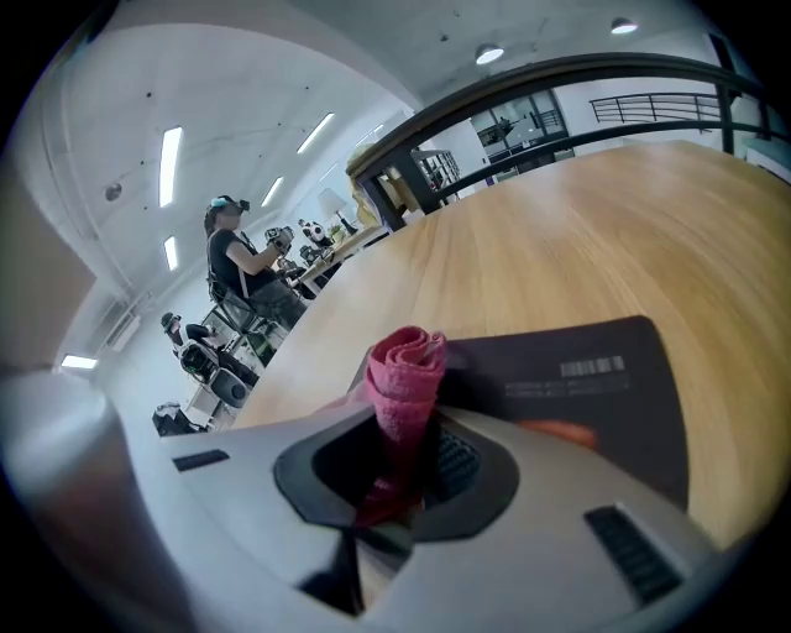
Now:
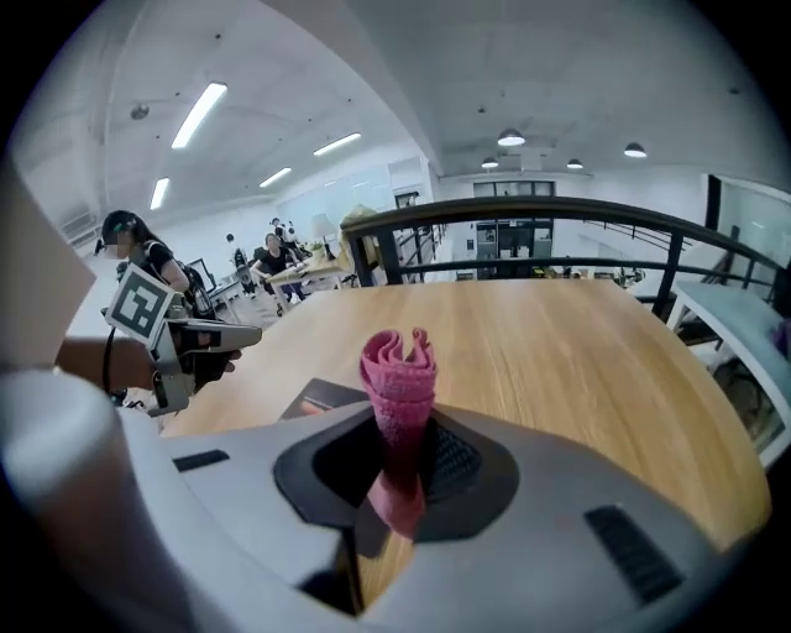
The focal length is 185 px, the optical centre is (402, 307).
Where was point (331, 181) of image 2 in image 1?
[326, 171]
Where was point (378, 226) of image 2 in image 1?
[389, 152]
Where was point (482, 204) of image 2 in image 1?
[508, 81]
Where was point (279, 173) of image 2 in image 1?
[275, 186]
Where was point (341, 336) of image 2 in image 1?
[396, 281]
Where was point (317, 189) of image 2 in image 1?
[315, 185]
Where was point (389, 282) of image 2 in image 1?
[430, 217]
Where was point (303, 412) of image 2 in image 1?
hidden
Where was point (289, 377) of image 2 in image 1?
[335, 363]
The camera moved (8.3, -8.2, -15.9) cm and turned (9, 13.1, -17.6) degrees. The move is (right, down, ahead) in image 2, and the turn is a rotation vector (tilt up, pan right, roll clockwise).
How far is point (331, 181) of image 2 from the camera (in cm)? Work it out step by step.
In image 1: (326, 171)
Lens distortion: too large to triangulate
Estimated depth ~ 433.0 cm
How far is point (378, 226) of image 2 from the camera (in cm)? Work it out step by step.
In image 1: (389, 152)
Lens distortion: too large to triangulate
Estimated depth ~ 68.9 cm
